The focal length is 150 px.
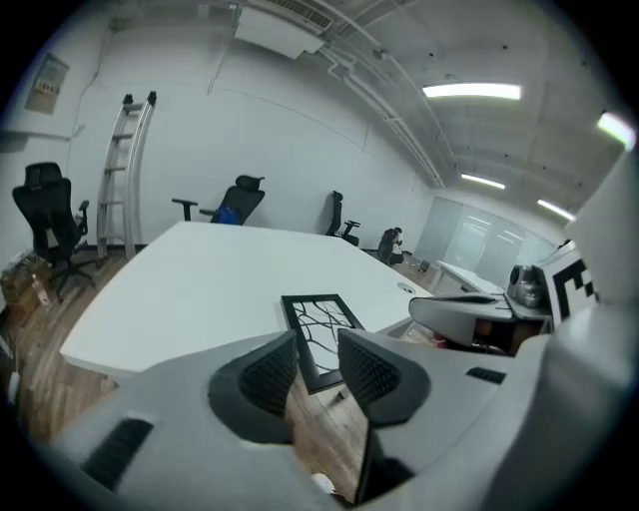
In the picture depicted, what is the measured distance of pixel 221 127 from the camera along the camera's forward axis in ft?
4.210

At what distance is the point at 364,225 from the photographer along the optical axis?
3312 mm

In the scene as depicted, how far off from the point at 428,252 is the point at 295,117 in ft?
18.076

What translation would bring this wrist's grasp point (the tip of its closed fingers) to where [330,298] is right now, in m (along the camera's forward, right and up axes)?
(0.161, 0.017, -0.027)

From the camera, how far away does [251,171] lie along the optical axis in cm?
173.5

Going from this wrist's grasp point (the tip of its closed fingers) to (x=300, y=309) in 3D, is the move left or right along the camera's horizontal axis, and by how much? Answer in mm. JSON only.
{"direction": "left", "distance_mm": 35}

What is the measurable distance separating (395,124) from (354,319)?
3.394m

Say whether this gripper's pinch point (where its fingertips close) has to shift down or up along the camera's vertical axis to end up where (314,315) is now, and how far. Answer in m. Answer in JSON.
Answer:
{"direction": "down", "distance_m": 0.040}

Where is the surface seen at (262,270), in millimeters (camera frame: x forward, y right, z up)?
(336, -128, -36)

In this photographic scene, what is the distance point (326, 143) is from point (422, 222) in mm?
4651

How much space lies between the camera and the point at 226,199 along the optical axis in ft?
4.558

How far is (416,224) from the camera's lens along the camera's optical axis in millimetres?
4648

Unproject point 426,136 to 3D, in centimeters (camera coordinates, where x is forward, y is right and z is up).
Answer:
(278.0, 281.7, 308.6)

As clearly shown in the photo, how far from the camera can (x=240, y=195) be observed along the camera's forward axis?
136.2 centimetres

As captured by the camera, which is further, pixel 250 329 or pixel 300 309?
pixel 300 309

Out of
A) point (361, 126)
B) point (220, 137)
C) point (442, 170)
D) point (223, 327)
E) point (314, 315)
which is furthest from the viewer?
point (442, 170)

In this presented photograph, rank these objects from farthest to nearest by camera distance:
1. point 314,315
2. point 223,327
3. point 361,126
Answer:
point 361,126 → point 314,315 → point 223,327

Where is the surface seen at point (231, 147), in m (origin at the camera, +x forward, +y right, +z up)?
(1.464, -1.056, 1.326)

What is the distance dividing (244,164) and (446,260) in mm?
5933

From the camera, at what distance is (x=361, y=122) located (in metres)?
2.198

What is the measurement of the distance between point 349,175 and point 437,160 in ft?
11.509

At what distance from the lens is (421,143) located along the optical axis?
283.5cm

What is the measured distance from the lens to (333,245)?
0.692 m

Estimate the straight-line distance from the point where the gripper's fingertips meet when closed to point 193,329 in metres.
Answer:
0.179

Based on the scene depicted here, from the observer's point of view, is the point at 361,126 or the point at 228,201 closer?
the point at 228,201

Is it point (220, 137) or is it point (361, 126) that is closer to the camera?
point (220, 137)

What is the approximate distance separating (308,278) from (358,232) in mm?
3146
